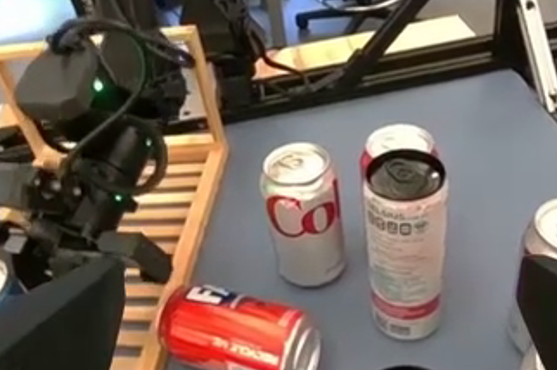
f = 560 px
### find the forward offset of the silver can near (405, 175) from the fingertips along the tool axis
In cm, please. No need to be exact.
26 centimetres

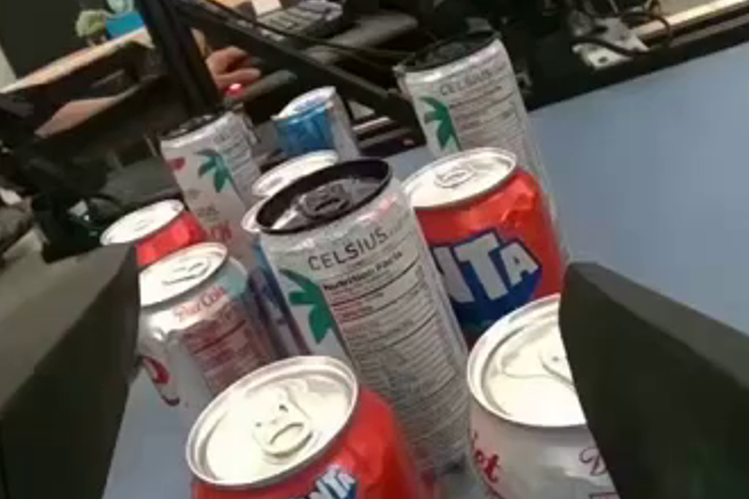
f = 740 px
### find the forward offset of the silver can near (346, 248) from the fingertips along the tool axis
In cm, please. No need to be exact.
14 centimetres

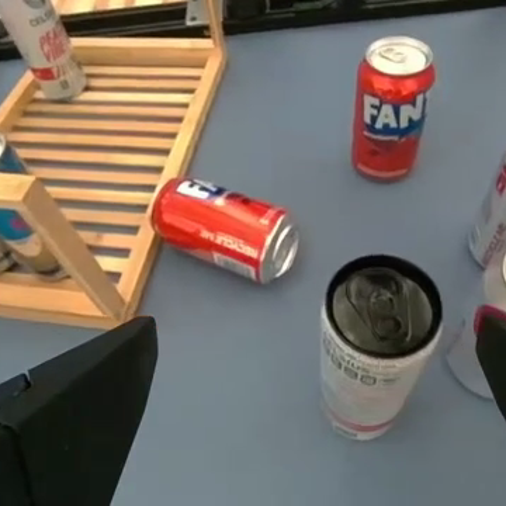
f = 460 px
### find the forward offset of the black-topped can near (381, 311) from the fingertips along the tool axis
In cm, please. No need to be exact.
10 centimetres

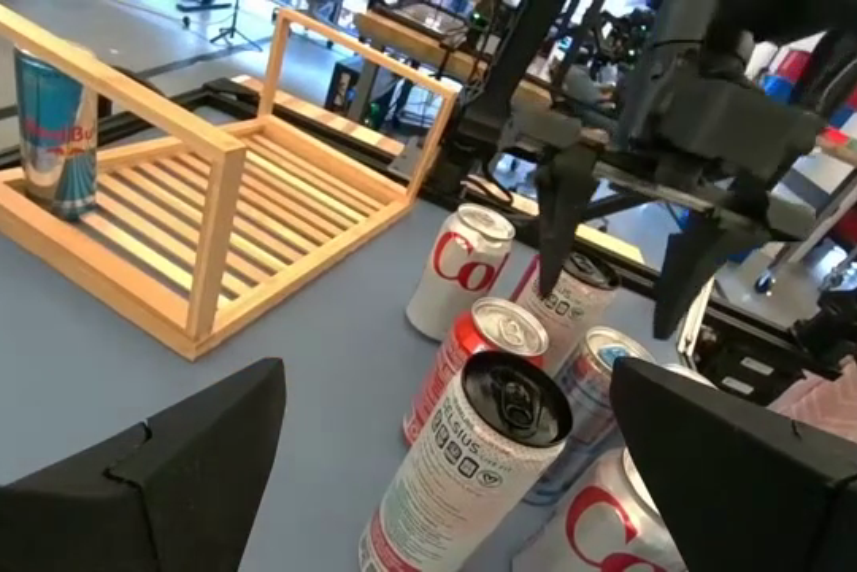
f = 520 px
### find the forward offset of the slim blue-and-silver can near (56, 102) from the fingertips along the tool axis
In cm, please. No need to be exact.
28 centimetres

